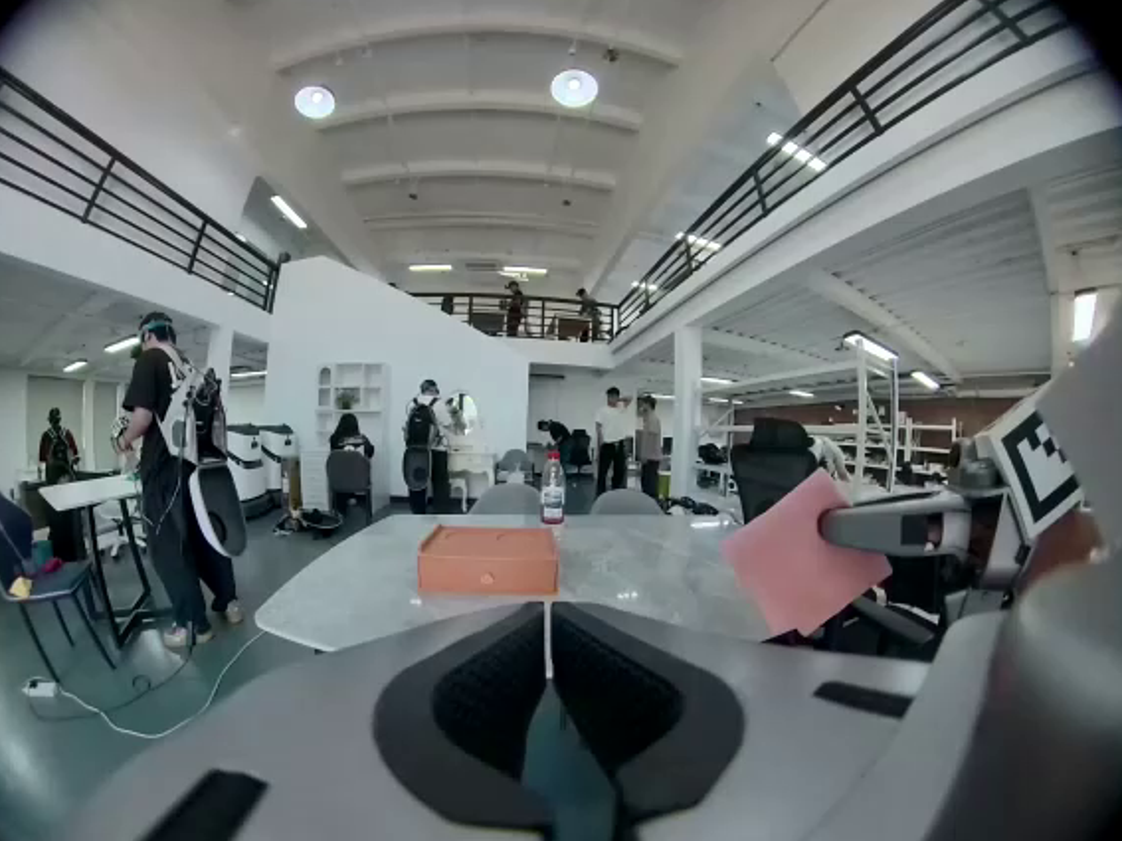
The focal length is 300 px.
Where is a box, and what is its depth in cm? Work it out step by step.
Location: (489, 557)
Opposite edges: (418, 561), (559, 561)
Size in the image = 559 - 418 = 141 px
Real size ≈ 23.9 cm
Depth = focal length × real size / size in the image = 300 × 23.9 / 141 = 50.9 cm
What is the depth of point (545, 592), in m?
0.487
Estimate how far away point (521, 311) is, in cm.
530.6
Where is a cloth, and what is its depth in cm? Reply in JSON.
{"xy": [804, 549], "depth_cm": 18.5}
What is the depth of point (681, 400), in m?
3.213
